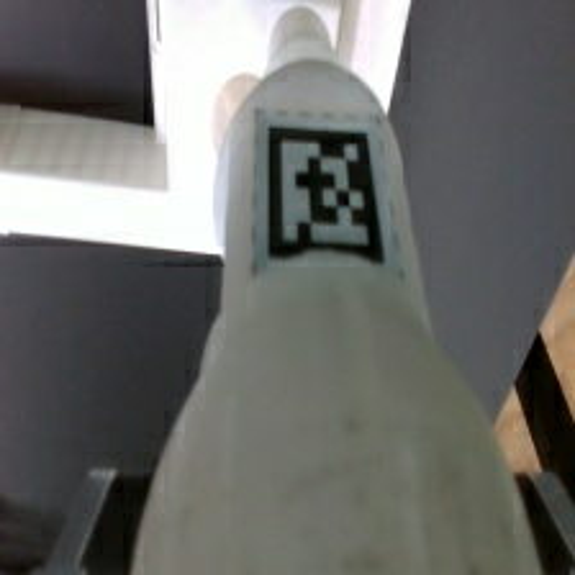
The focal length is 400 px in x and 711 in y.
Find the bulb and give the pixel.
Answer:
(322, 334)

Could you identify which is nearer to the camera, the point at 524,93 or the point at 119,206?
the point at 119,206

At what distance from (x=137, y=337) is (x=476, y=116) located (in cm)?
22.2

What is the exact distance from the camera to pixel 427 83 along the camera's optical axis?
8.41 inches

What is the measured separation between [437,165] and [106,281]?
20.2 cm

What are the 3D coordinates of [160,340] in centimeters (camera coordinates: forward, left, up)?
(27.3, 8.8, -2.2)

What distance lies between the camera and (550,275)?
0.28m

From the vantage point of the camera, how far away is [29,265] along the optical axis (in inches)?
9.41

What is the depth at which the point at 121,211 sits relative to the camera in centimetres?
19.0

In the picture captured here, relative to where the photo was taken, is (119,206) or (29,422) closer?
(119,206)

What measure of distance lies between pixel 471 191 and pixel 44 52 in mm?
232

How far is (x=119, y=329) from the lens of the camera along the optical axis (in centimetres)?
26.7

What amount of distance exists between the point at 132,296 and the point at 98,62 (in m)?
0.09

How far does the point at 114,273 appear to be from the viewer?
0.25m

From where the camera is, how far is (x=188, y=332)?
0.894 ft

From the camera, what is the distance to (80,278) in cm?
24.6

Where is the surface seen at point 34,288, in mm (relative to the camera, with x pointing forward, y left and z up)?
(247, 156, -2)

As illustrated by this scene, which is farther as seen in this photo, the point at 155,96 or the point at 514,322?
the point at 514,322
